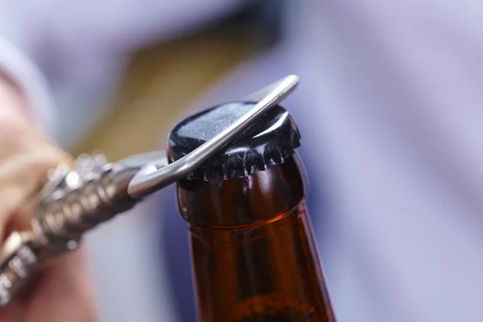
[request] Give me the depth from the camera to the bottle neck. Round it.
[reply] 21 centimetres
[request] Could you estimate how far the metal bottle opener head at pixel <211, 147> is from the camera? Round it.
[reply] 20 centimetres
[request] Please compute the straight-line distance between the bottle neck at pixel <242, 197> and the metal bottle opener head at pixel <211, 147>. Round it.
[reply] 2 centimetres
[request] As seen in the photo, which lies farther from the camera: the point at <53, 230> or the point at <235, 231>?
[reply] The point at <53, 230>
